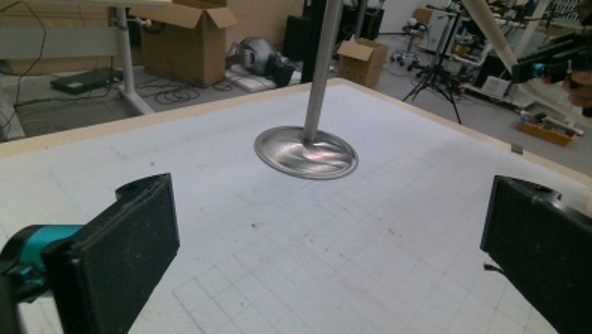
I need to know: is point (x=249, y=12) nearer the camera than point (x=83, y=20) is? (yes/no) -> no
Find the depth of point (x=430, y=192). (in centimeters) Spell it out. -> forty-three centimetres
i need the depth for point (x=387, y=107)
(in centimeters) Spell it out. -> seventy centimetres
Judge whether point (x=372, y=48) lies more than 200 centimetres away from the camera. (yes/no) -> yes
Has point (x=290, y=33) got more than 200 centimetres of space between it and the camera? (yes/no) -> yes
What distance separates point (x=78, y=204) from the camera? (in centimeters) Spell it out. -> thirty-one centimetres
